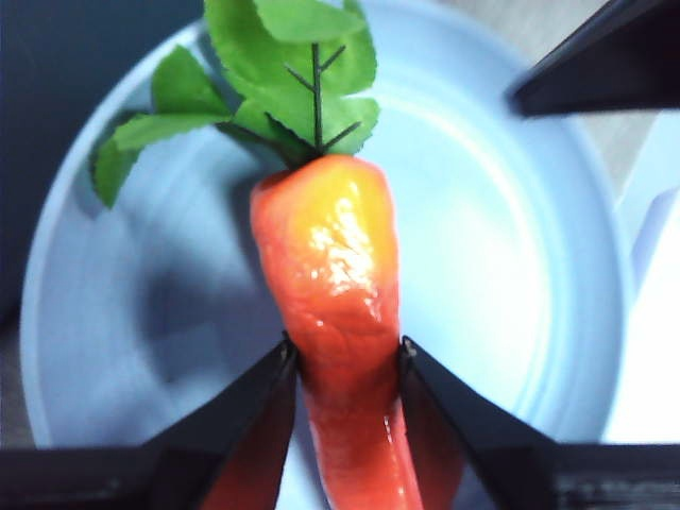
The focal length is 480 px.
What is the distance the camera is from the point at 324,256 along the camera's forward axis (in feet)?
0.38

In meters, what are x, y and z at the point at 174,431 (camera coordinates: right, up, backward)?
(-0.030, -0.031, -0.084)

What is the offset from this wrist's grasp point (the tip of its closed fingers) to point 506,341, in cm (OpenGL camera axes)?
(7.0, -1.1, -8.1)

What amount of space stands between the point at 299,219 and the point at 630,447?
0.08m

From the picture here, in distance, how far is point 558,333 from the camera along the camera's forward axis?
0.720 ft

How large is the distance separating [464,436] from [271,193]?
0.241ft

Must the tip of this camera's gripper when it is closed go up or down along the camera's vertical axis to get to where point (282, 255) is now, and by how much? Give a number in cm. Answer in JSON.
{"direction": "up", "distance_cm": 2.7}

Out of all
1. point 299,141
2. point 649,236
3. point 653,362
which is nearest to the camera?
point 299,141

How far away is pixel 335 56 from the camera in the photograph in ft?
0.49

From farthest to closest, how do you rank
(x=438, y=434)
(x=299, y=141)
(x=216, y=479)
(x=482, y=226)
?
(x=482, y=226) > (x=299, y=141) > (x=438, y=434) > (x=216, y=479)

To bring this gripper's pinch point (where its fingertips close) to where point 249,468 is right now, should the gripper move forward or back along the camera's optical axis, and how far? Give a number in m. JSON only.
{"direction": "back", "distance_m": 0.044}

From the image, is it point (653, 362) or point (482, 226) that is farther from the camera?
point (653, 362)

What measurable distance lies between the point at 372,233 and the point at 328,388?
0.141ft

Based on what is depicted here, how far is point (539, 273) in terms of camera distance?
221 mm

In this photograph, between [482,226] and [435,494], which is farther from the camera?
[482,226]

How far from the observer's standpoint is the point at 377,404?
129 mm

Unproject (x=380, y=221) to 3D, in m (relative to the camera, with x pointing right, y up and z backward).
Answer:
(0.008, 0.009, -0.123)

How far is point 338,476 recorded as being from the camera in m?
0.14

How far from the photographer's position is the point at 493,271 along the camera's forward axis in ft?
0.70

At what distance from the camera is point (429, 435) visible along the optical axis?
0.10 metres

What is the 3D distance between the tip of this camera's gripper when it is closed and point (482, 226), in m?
0.11

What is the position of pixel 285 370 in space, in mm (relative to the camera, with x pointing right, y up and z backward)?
(-14, -26, -111)

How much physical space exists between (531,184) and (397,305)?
0.12m

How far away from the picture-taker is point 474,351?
0.21 m

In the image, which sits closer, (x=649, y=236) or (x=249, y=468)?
(x=249, y=468)

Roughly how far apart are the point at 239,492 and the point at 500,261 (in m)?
0.16

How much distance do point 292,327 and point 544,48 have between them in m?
0.27
